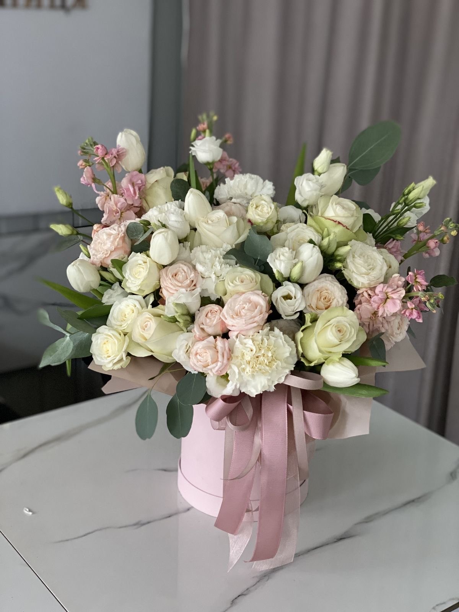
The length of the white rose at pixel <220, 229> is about 6 centimeters.
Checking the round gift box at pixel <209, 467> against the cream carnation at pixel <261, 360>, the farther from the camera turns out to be the round gift box.
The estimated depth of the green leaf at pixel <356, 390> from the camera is 101 centimeters.
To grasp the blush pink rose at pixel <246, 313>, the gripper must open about 5 centimeters.
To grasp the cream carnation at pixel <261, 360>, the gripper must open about 8 centimeters.
